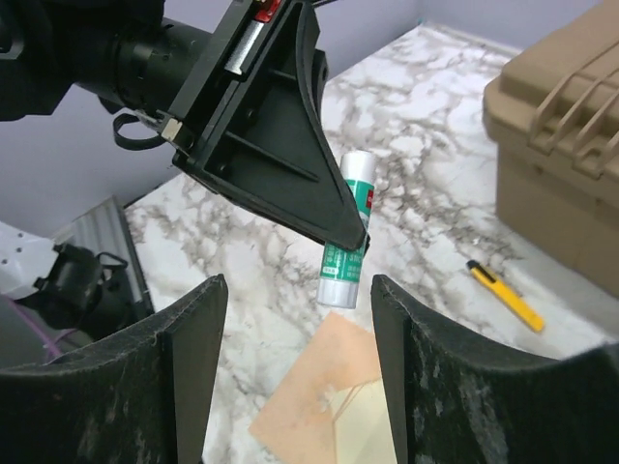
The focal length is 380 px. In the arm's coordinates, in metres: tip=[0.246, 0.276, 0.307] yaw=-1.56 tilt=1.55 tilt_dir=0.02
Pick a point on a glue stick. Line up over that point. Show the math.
Glue stick: at (340, 271)
Going straight down, the gripper lands at: (382, 436)
Gap right in the image ≈ 0.014 m (as if seen from straight overhead; perspective puts the point's pixel left of the landing spot)
Gap up in the image ≈ 0.018 m
Image right, in the arm's axes = (cos(yaw), sin(yaw)) = (cos(-1.56), sin(-1.56)) = (0.011, -1.000)
Image up, in the arm's axes = (-sin(yaw), cos(yaw)) = (1.000, 0.011)
Move = gap right × image right + gap up × image up = 0.014 × (0.011, -1.000) + 0.018 × (1.000, 0.011) = (0.018, -0.014) m
Target = tip + move = (0.246, 0.276) + (0.018, -0.014) = (0.264, 0.262) m
Length of the move = √(0.018² + (-0.014)²) = 0.023 m
Already lined up (within 0.02 m)? 0.023 ≥ 0.02, so no
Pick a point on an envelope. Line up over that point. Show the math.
Envelope: at (295, 424)
Going straight down, the gripper lands at: (382, 436)
Gap right in the image ≈ -0.090 m
Gap up in the image ≈ 0.017 m
Image right, in the arm's axes = (cos(yaw), sin(yaw)) = (cos(-1.56), sin(-1.56)) = (0.011, -1.000)
Image up, in the arm's axes = (-sin(yaw), cos(yaw)) = (1.000, 0.011)
Move = gap right × image right + gap up × image up = -0.090 × (0.011, -1.000) + 0.017 × (1.000, 0.011) = (0.016, 0.090) m
Target = tip + move = (0.246, 0.276) + (0.016, 0.090) = (0.262, 0.366) m
Length of the move = √(0.016² + 0.090²) = 0.091 m
Already lined up (within 0.02 m)? 0.091 ≥ 0.02, so no
